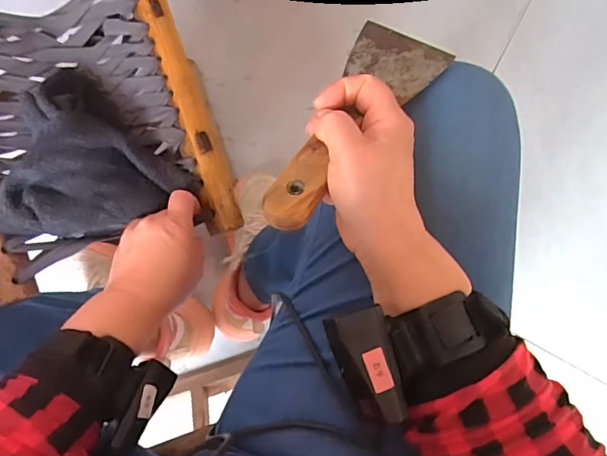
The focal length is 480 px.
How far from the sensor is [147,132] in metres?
0.471

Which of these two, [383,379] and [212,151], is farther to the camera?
[212,151]

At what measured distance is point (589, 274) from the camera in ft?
2.850

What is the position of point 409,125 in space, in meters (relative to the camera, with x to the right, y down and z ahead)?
(0.067, -0.065, 0.308)

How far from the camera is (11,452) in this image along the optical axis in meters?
0.272

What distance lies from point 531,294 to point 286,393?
65.7cm

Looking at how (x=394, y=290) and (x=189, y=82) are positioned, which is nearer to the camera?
(x=394, y=290)

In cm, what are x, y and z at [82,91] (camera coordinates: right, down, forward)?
(-21.6, -13.4, 47.4)

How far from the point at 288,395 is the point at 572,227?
705 mm

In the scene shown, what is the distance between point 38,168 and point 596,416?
0.896 m

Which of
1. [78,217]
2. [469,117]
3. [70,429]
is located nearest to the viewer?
[70,429]

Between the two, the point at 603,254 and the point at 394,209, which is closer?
the point at 394,209

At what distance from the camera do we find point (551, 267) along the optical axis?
86.6 centimetres

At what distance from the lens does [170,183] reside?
0.456 metres

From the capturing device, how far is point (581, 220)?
849 mm

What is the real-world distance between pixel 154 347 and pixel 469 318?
0.447m

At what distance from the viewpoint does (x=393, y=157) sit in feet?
0.922

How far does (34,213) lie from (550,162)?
78.8 centimetres

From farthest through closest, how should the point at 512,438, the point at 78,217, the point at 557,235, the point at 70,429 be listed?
the point at 557,235 > the point at 78,217 > the point at 70,429 > the point at 512,438

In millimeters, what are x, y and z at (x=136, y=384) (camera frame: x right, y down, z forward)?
(-127, 118, 366)

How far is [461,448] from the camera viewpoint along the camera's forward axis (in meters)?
0.276

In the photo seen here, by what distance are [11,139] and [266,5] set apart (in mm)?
525

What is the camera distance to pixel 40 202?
42.1 centimetres
